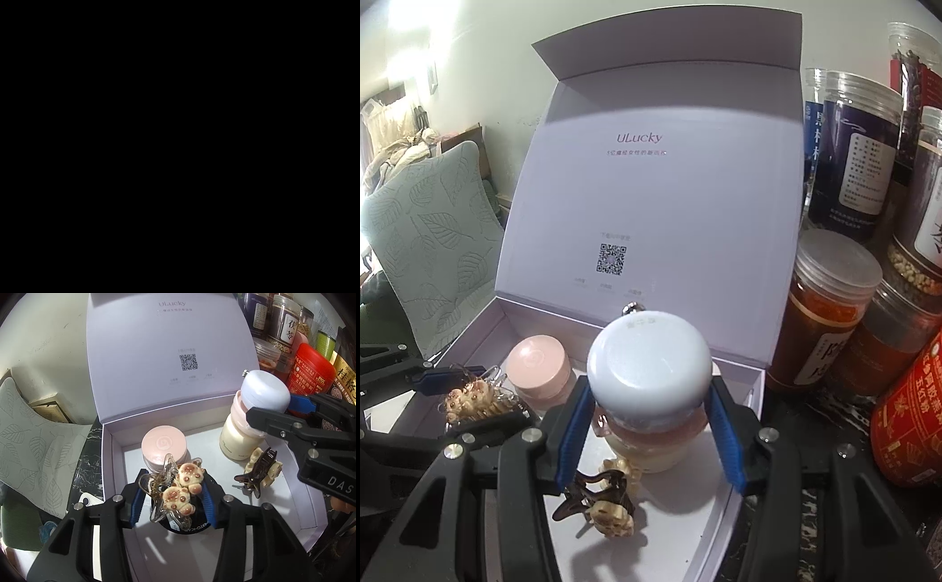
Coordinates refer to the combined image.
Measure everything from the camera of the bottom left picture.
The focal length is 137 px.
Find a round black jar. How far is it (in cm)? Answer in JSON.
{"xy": [189, 526], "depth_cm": 8.3}
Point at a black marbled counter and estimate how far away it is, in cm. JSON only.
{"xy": [89, 457], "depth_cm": 18.2}
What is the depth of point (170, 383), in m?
0.141
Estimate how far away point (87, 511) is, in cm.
6.2
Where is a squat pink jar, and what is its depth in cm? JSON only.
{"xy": [163, 446], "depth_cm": 14.7}
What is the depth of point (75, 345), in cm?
28.7
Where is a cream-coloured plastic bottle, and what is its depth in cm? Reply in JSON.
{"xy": [235, 444], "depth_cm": 14.3}
